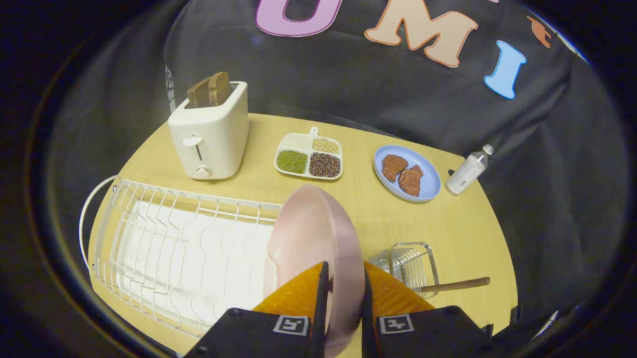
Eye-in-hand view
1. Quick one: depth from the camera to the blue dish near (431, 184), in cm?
Around 47.7 centimetres.
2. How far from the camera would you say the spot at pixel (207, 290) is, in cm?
Approximately 21.6 centimetres.
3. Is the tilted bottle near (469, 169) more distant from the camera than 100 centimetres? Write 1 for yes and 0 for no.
0
